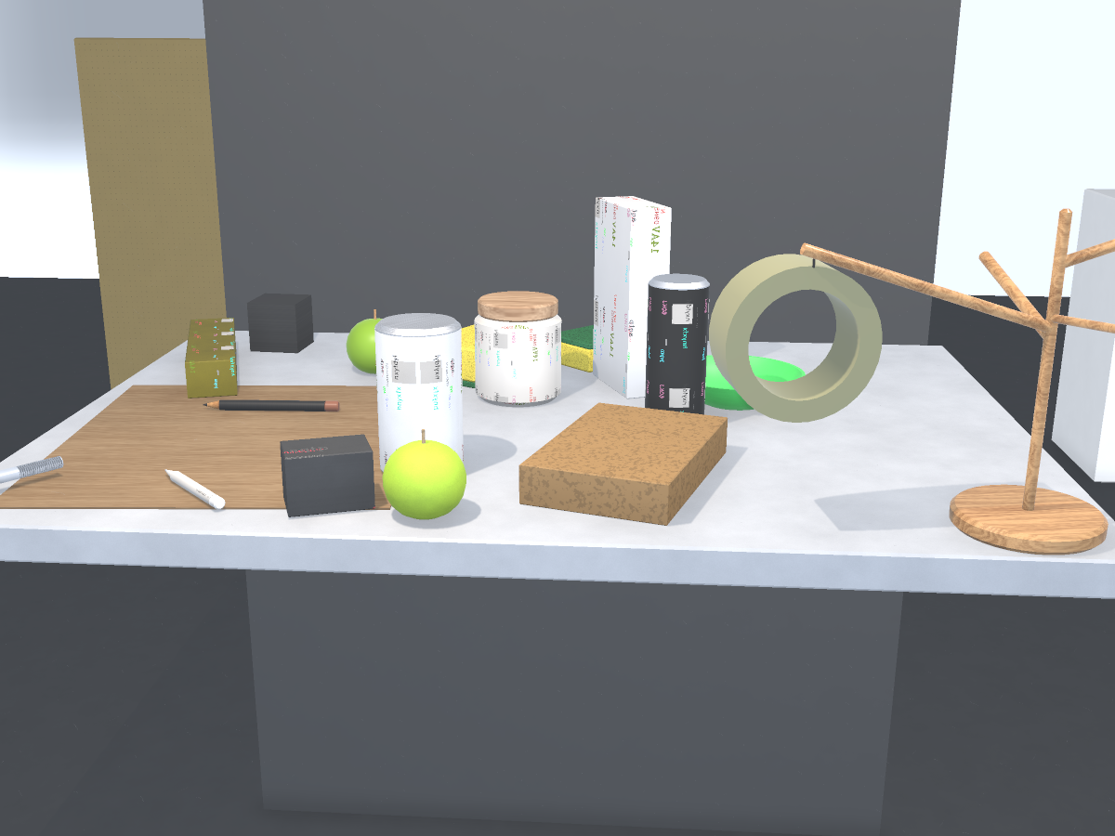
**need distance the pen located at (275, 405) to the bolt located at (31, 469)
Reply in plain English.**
I'd say 9.6 in.

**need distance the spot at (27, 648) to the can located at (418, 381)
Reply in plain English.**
I'd say 65.0 in.

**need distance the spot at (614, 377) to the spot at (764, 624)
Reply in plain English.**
I'd say 23.0 in.

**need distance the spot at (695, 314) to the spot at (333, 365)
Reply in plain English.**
I'd say 17.2 in.

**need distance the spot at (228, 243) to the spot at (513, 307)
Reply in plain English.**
I'd say 22.6 in.

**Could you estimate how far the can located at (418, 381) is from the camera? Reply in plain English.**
Roughly 36.2 in.

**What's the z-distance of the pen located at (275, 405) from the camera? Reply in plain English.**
I'd say 44.2 in.

